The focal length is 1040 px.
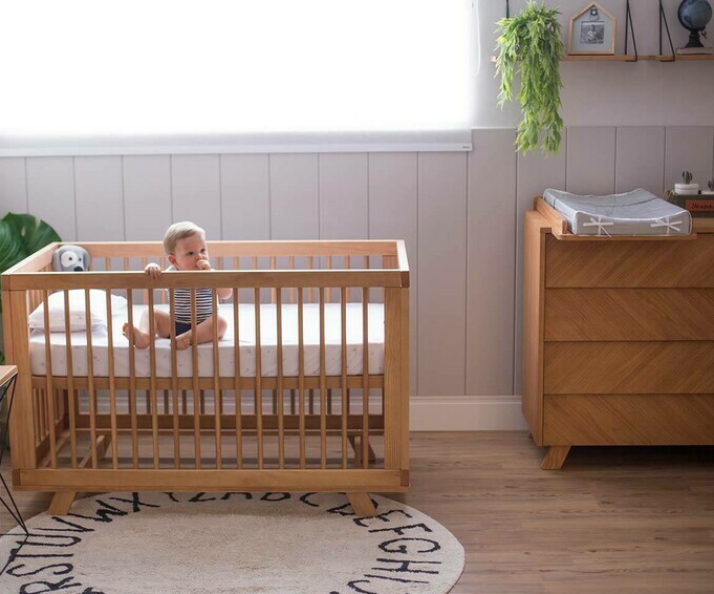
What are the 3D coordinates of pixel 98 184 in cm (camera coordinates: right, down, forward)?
(-88, -38, 352)

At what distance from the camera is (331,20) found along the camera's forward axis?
11.4 ft

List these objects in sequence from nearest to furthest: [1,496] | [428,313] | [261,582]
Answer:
[261,582]
[1,496]
[428,313]

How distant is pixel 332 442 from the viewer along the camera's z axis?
11.6ft

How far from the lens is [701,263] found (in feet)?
10.0

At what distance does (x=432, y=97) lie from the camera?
11.5 feet

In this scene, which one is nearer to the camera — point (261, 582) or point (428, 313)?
point (261, 582)

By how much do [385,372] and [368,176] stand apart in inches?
38.1

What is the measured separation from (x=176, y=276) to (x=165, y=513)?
26.7 inches

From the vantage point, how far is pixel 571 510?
2911 mm

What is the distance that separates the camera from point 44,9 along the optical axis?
3.44 m

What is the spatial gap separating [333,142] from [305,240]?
37 cm

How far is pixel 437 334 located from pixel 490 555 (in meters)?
1.13

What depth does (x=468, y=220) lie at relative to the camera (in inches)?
140

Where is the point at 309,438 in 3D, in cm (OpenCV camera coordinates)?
(-16, 48, 352)

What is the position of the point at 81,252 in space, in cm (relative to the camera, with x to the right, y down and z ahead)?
(-84, -14, 318)

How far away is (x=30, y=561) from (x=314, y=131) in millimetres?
1659

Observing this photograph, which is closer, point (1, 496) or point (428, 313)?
point (1, 496)

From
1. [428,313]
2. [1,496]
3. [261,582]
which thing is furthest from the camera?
[428,313]

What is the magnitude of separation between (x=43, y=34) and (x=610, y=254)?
1.98 m

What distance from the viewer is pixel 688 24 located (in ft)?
10.8

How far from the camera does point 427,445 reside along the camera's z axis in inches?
138

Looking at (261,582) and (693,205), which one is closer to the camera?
(261,582)
